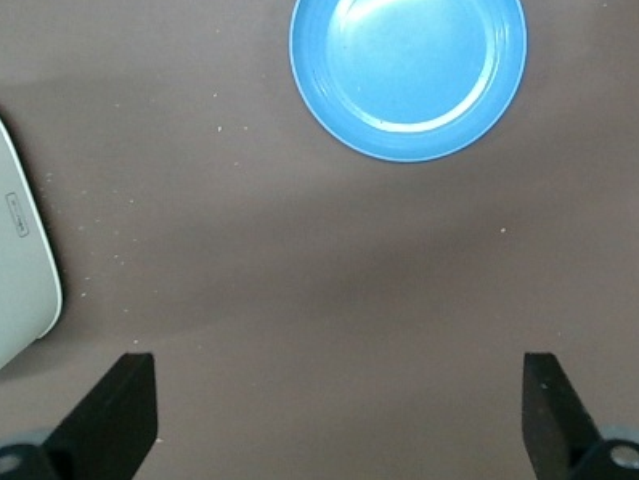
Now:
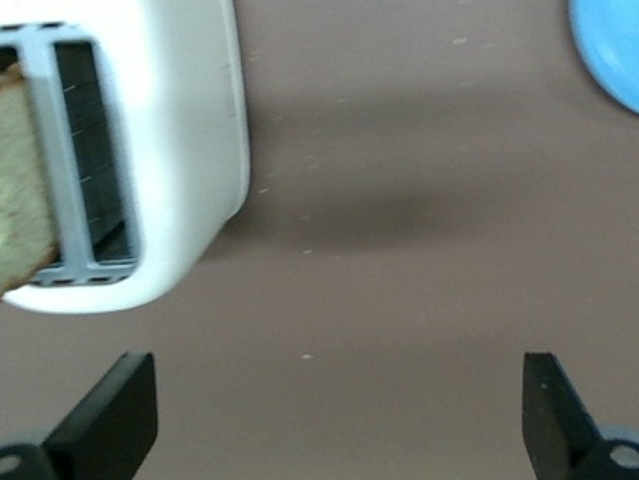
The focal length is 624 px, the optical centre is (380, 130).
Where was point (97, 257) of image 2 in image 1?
out of view
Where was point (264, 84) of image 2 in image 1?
[62, 200]
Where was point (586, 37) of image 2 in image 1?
[317, 105]
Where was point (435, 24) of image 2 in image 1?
[196, 119]
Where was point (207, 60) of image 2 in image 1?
out of view
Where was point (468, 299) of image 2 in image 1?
[289, 354]
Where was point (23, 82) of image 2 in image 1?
out of view
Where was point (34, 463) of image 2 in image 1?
on the gripper
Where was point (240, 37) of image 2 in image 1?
[32, 165]
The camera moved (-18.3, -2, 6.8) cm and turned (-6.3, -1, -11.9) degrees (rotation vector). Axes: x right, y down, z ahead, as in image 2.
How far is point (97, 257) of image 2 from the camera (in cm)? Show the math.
Same point in image 1: out of view, so can't triangulate
Estimated depth ≈ 36.3 cm
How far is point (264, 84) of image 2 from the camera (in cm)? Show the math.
Same point in image 1: (62, 200)
Lens distortion: small
Corrected for the turn = (62, 200) rotated by (6.3, 1, 11.9) degrees = (75, 66)
Shift in x = 75 − 264 = -189 px
Pixels from centre = 75 − 380 = -305 px
Depth = (focal length × move right − pixels from centre × move ahead) ÷ shift = (624 × (-18.3) − (-305) × 6.8) ÷ (-189) = (-11419.2 − (-2074)) ÷ (-189) = -9345.2 ÷ (-189) = 49.4 cm
